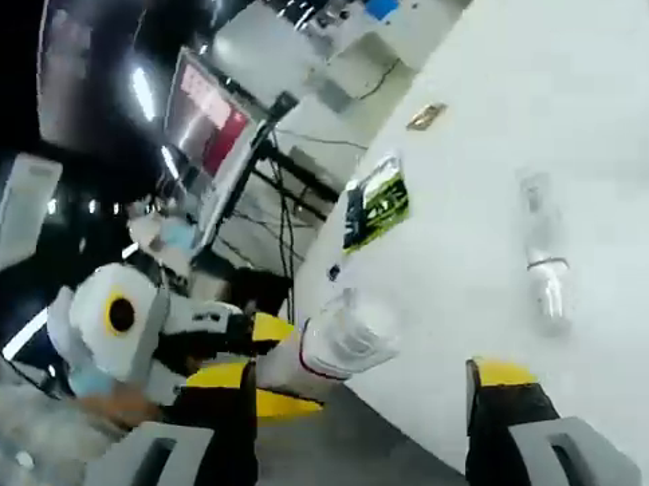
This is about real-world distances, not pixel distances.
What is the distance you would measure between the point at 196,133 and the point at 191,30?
4157 mm

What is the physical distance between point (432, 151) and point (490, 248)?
19.0 centimetres

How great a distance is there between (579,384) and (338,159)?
2.048 metres

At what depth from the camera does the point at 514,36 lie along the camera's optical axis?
323 mm

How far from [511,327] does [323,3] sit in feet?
18.890

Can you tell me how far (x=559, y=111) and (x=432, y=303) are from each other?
249mm

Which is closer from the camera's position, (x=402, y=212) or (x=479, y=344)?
(x=479, y=344)

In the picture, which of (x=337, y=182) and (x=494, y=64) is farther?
(x=337, y=182)

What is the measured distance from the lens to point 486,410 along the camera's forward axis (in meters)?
0.063

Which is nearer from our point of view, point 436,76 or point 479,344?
point 479,344

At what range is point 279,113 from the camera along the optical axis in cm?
426.0

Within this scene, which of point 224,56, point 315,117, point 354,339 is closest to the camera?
point 354,339

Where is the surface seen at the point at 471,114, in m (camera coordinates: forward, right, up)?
(0.321, 0.196, 0.178)

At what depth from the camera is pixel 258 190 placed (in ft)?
5.761

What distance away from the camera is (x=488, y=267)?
203 mm

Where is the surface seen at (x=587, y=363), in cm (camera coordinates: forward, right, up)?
(10.2, 15.5, -7.5)

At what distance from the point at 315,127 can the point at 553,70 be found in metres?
1.814

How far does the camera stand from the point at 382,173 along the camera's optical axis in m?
0.423

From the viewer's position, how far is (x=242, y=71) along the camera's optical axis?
3.965m

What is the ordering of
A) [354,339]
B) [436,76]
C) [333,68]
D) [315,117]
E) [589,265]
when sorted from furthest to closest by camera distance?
1. [333,68]
2. [315,117]
3. [436,76]
4. [589,265]
5. [354,339]

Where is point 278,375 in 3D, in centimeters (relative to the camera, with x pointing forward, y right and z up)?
(14.0, -2.7, -7.1)

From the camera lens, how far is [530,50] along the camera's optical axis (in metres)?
0.273

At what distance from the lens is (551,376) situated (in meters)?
0.119
